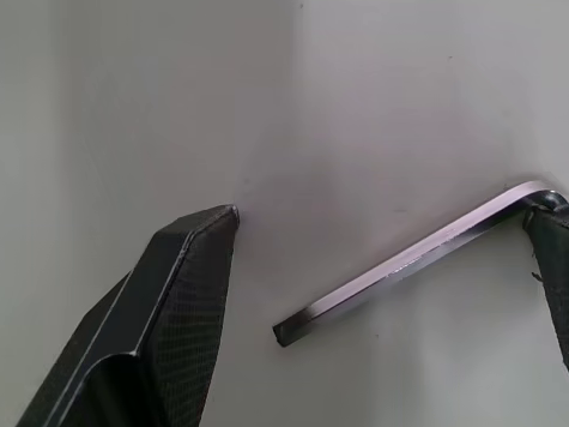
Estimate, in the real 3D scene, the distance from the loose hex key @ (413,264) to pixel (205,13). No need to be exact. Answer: Approx. 7 centimetres.
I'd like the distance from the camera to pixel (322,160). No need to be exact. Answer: Approx. 10 centimetres.
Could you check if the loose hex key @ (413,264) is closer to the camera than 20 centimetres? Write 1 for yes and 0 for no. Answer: 1
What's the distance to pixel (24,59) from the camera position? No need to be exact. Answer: Approx. 10 centimetres.
